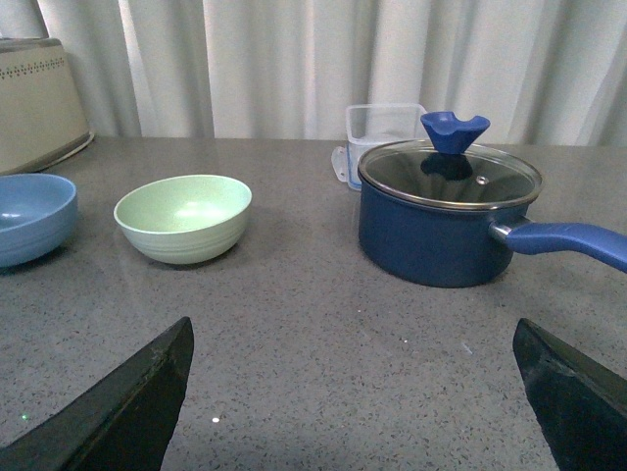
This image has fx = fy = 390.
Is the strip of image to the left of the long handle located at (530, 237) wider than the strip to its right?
Yes
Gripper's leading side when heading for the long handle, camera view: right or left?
Right
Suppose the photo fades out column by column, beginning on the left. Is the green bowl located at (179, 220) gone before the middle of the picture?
Yes
